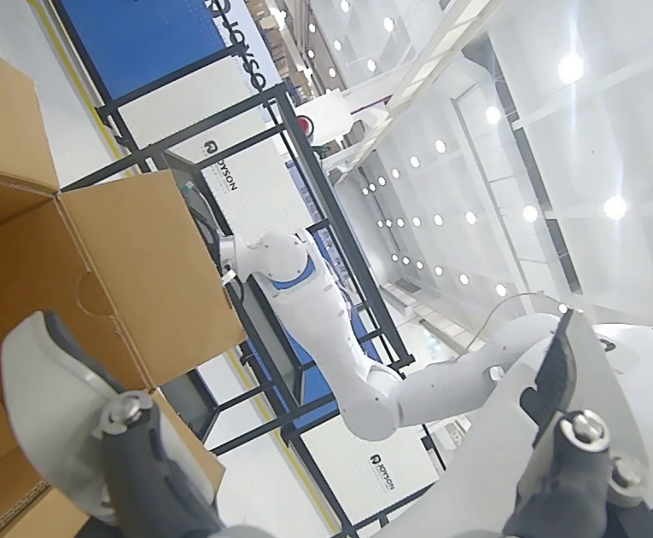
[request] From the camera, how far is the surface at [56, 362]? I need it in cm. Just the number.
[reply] 9.4
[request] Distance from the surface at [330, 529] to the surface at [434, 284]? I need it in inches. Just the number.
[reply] 195.0
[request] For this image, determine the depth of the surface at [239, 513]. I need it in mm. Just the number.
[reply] 2091
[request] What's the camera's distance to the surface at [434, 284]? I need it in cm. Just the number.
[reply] 740.0
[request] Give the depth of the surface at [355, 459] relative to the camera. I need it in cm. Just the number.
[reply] 342.8
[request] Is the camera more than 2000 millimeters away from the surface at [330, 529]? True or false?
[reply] True.
